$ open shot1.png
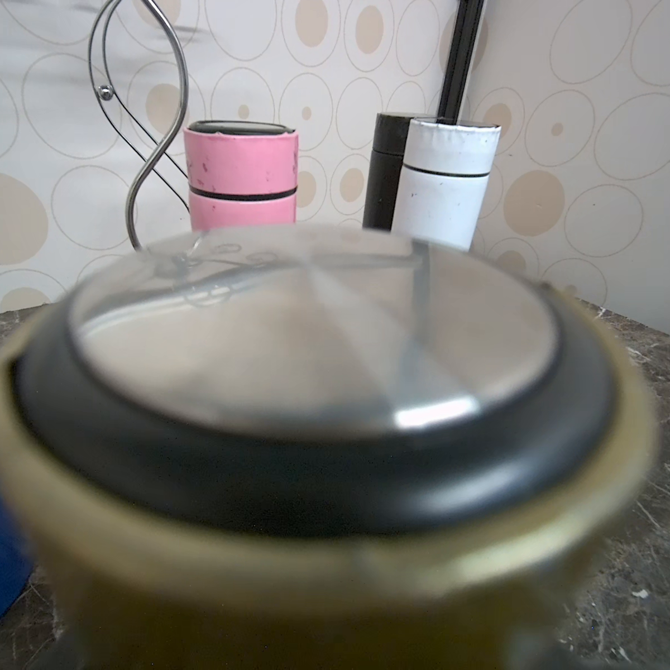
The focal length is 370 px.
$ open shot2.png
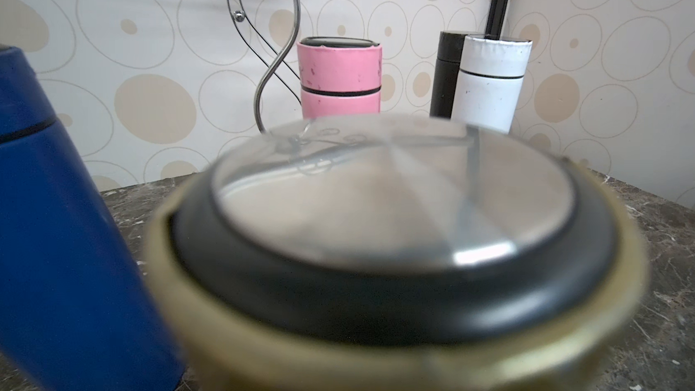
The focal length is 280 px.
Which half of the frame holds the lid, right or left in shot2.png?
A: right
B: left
A
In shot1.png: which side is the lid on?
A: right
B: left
A
